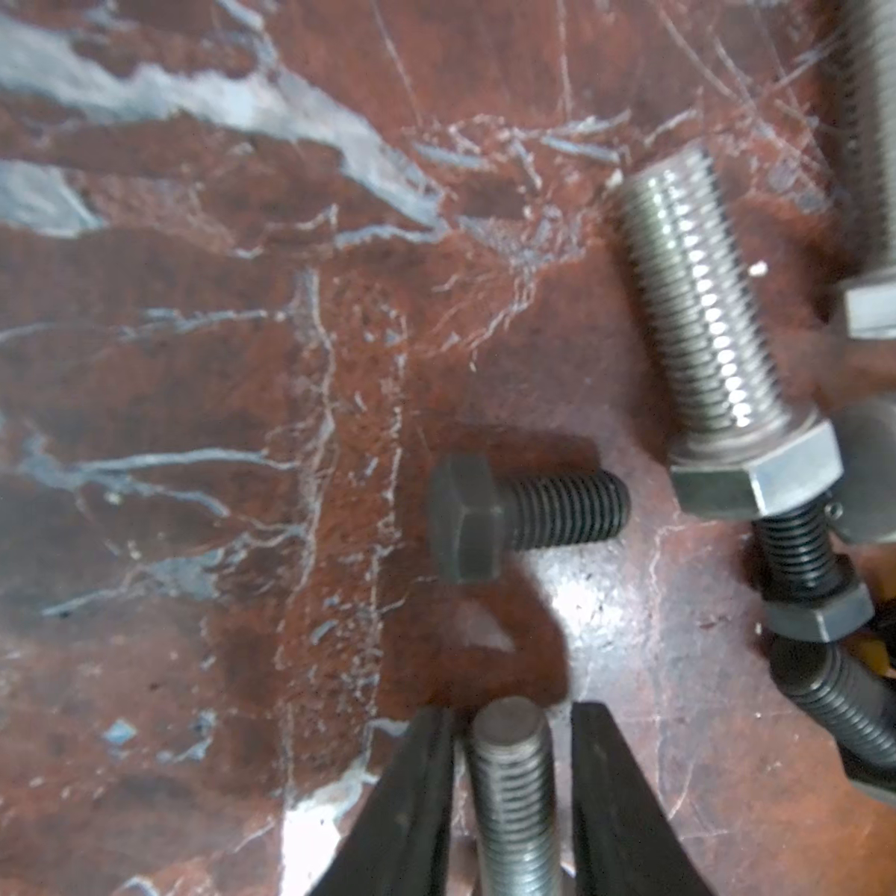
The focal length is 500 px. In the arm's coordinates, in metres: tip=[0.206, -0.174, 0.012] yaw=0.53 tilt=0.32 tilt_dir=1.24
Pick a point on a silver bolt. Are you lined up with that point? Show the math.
Silver bolt: pixel (510, 791)
Where the gripper would land: (511, 731)
Gap right in the picture ≈ -0.002 m
Gap up in the picture ≈ -0.005 m
Picture right, in the arm's axes = (cos(yaw), sin(yaw)) = (cos(0.53), sin(0.53)) = (0.863, 0.506)
Picture up, in the arm's axes = (-sin(yaw), cos(yaw)) = (-0.506, 0.863)
Move = gap right * picture right + gap up * picture up = -0.002 * (0.863, 0.506) + (-0.005) * (-0.506, 0.863) = (0.001, -0.005) m
New position = tip + move = (0.206, -0.174) + (0.001, -0.005) = (0.207, -0.179) m
Distance to move = sqrt(0.001^2 + (-0.005)^2) = 0.005 m
Lined up (within 0.02 m)? 0.005 < 0.02, so yes
